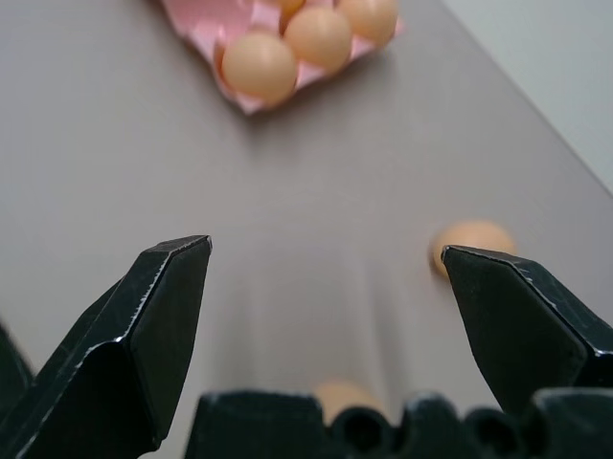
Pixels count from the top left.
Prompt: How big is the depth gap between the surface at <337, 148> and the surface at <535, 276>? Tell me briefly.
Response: 16.5 cm more distance.

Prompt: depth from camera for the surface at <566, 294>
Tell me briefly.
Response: Depth: 6.7 cm.

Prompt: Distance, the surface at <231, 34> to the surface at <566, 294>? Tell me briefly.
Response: The distance is about 21.1 cm.

